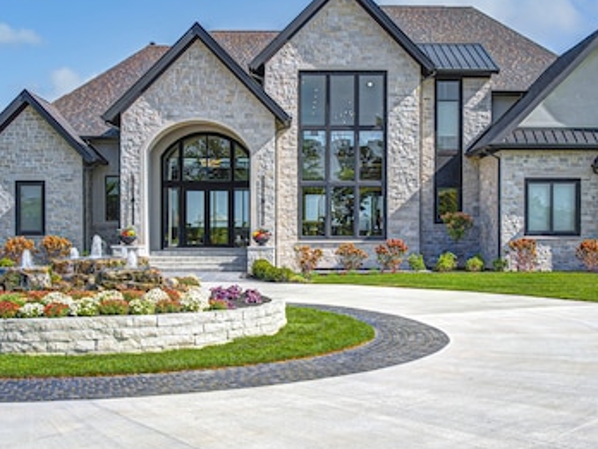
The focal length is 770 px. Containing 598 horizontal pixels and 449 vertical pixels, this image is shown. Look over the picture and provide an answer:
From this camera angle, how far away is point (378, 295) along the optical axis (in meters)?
18.1

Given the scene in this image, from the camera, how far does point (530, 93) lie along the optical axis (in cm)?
2686

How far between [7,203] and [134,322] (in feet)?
59.4

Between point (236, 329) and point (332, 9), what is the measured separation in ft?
56.3

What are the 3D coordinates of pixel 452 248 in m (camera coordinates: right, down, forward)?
(5.34, 0.83, 26.80)

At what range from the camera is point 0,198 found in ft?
87.2

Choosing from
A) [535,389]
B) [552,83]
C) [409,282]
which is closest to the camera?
[535,389]

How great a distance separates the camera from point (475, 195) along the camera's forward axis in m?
26.9

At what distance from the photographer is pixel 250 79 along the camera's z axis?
2431 cm

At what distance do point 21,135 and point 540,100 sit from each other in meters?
17.5

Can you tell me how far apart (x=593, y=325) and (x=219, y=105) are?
15046mm

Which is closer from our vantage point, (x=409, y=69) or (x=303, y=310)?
(x=303, y=310)

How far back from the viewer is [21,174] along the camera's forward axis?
26.6 m

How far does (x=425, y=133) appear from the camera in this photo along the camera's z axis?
26.7 meters

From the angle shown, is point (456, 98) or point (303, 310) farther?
point (456, 98)

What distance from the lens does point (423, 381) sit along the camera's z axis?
8.68 m

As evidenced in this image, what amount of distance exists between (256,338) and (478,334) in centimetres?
346

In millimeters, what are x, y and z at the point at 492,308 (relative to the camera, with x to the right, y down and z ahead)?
(3843, 1670, 15378)

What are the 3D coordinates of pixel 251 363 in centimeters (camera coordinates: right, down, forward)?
(-59, 175, 976)

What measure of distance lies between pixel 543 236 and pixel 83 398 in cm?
1958

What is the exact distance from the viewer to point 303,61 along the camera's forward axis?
26063 millimetres

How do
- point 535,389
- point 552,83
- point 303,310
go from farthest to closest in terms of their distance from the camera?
point 552,83
point 303,310
point 535,389
